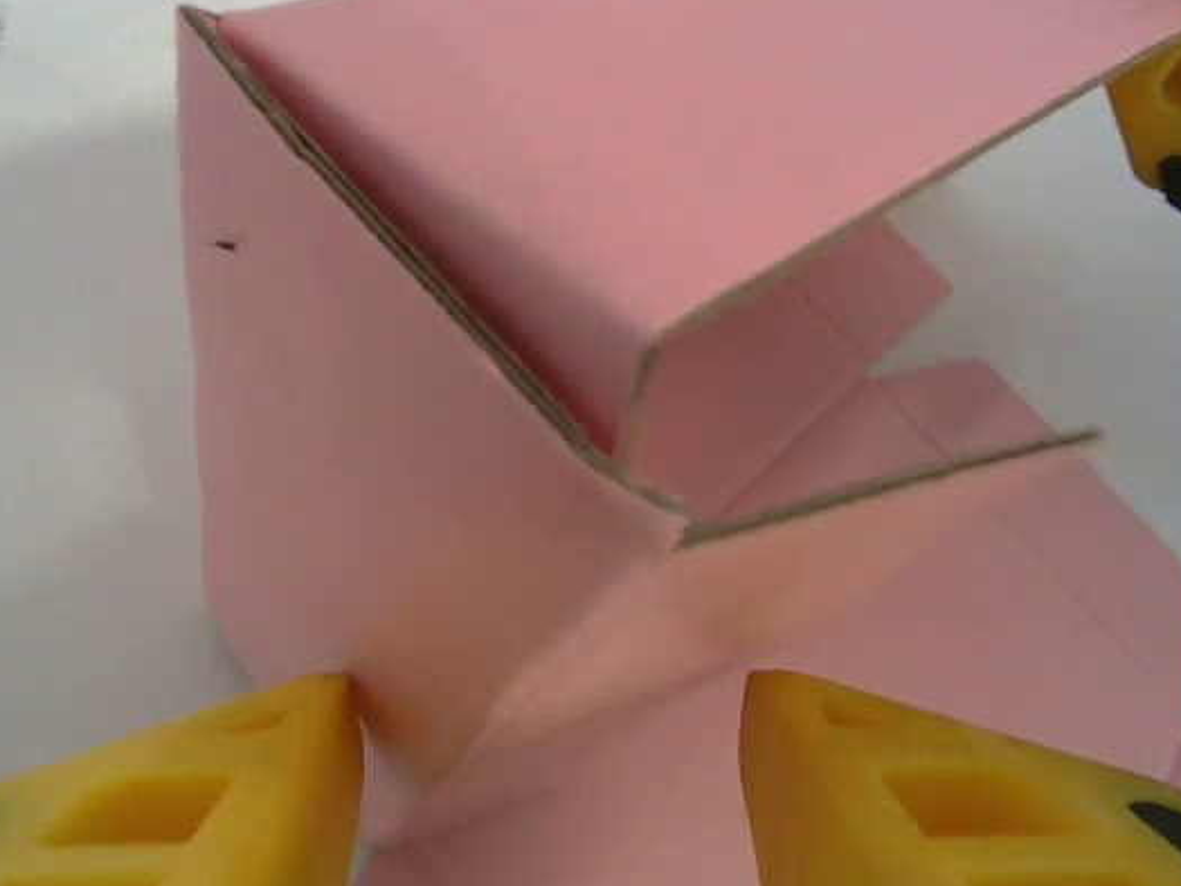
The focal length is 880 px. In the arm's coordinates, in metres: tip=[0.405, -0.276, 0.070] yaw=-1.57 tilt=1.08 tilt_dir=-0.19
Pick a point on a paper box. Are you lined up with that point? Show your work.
Paper box: at (550, 284)
Spot straight below the gripper: (485, 772)
Offset right in the picture ≈ -0.019 m (measured parallel to the ground, though from here the point appears right of the landing spot)
Offset up in the picture ≈ 0.012 m
Picture right, in the arm's axes = (cos(yaw), sin(yaw)) = (cos(-1.57), sin(-1.57)) = (0.001, -1.000)
Picture up, in the arm's axes = (-sin(yaw), cos(yaw)) = (1.000, 0.001)
Move = offset right * picture right + offset up * picture up = -0.019 * (0.001, -1.000) + 0.012 * (1.000, 0.001) = (0.012, 0.019) m
New position = tip + move = (0.405, -0.276) + (0.012, 0.019) = (0.417, -0.257) m
Length of the move = sqrt(0.012^2 + 0.019^2) = 0.022 m
Lined up (within 0.02 m)? 0.022 >= 0.02, so no
